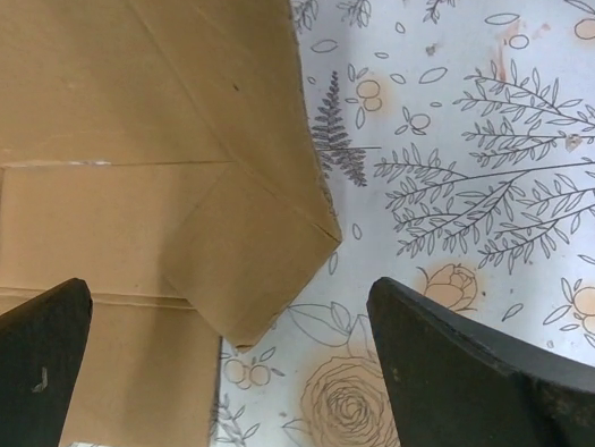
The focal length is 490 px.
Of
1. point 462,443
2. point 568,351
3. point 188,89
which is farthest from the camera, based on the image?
point 568,351

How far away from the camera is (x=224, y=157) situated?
20.4 cm

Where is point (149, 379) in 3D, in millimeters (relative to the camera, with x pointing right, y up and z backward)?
(-61, -63, -192)

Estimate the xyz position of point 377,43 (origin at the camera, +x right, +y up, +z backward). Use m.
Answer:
(0.032, 0.072, -0.204)

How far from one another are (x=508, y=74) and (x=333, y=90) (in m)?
0.064

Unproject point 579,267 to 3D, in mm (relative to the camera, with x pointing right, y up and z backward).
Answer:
(96, -15, -181)

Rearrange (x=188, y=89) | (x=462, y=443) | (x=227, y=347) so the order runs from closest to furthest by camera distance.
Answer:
(x=462, y=443)
(x=188, y=89)
(x=227, y=347)

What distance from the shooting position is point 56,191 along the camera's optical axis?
0.220 meters

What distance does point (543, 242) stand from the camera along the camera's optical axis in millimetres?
184

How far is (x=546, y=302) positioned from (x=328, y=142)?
97 mm

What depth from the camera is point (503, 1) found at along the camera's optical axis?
198mm

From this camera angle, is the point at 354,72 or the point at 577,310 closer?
the point at 577,310

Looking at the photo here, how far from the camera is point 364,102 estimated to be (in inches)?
7.94

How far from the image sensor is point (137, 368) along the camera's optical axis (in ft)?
0.637

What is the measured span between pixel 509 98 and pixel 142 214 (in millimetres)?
154

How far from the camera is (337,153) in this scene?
0.201 m

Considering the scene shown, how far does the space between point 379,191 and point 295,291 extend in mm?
51

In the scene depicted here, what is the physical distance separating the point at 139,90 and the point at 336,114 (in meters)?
0.081

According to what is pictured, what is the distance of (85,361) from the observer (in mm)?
198

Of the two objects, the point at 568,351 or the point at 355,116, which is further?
the point at 355,116

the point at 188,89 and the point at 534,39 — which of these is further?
the point at 534,39

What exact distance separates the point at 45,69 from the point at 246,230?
96mm

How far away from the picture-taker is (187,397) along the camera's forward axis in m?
0.189
